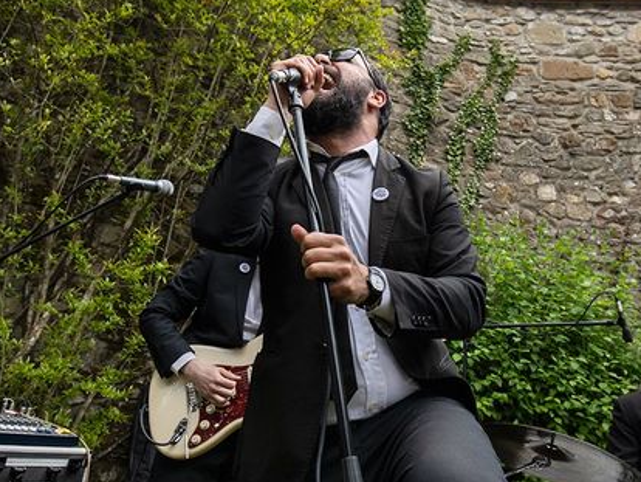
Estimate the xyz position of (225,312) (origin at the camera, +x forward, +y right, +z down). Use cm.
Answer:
(320, -45, 34)

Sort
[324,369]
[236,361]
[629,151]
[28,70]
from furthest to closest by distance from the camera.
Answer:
[629,151] > [28,70] > [236,361] > [324,369]

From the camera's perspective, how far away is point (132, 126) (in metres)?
4.63

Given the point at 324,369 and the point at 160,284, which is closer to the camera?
the point at 324,369

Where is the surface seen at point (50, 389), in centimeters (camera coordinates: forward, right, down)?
(363, -144, 79)

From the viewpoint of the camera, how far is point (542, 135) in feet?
22.3

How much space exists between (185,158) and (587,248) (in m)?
3.93

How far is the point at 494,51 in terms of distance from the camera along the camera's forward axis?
7.02 meters

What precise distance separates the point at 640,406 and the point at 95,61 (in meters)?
4.22

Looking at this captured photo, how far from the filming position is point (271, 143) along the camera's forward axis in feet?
5.32

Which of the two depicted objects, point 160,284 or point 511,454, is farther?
point 160,284

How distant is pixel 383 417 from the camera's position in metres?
1.50

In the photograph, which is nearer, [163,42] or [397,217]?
[397,217]

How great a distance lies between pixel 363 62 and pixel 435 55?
17.1ft

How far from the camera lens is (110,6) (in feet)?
15.3

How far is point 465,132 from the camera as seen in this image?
6741 mm

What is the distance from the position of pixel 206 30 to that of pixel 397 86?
8.37ft

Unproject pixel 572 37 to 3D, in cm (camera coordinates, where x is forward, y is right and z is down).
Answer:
(706, 279, -225)

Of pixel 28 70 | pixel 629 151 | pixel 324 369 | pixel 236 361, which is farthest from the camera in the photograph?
pixel 629 151

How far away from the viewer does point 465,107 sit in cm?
681

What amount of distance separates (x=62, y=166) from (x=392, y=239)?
319 cm

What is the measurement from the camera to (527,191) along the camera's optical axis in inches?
261

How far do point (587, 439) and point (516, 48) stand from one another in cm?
434
